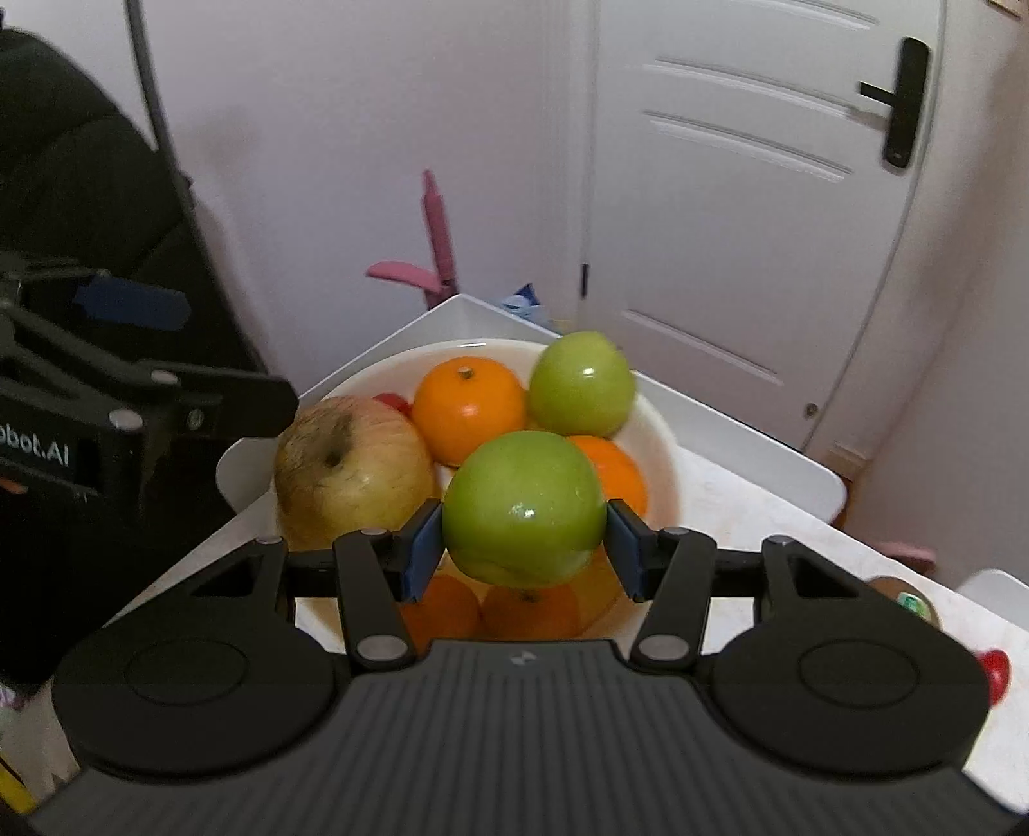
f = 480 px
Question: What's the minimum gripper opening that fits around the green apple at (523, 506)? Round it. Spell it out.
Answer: four centimetres

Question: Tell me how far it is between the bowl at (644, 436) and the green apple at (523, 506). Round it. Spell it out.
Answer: fourteen centimetres

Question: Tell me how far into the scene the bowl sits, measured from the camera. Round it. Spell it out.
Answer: twenty-three centimetres

